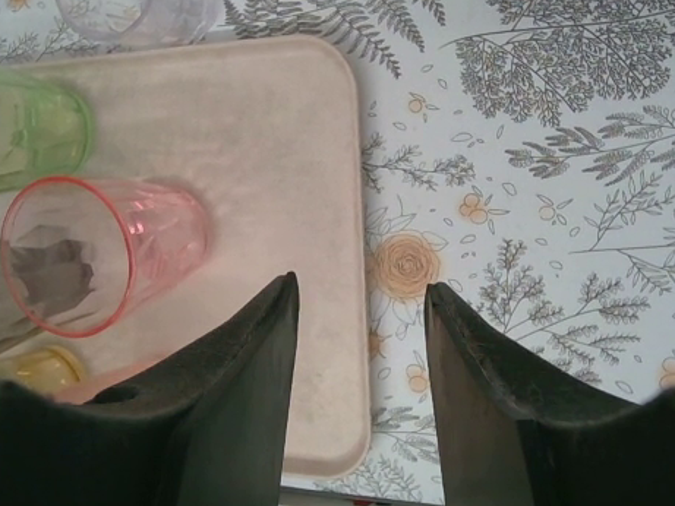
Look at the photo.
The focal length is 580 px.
The surface at (596, 296) sits 307 mm from the camera.
The surface at (66, 370) and the surface at (551, 104) sit about 366 mm from each other.
From where the picture was taken, the surface at (71, 182) is about 293 mm away.
Checking the surface at (66, 370) against the surface at (551, 104), the farther from the camera turns out to be the surface at (66, 370).
The camera is separated from the surface at (242, 421) by 85 mm.
The camera is separated from the surface at (599, 187) by 297 mm.
Seen from the camera, the surface at (521, 174) lies at a depth of 309 mm.
